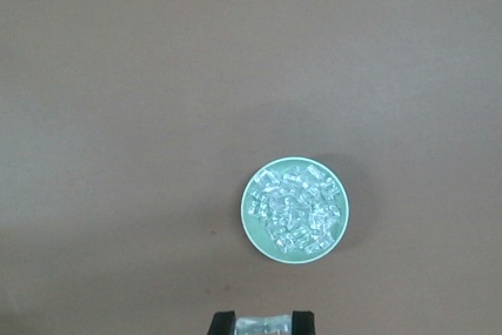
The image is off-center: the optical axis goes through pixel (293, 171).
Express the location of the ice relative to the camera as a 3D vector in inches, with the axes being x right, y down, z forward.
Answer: (0.1, 1.8, 22.9)
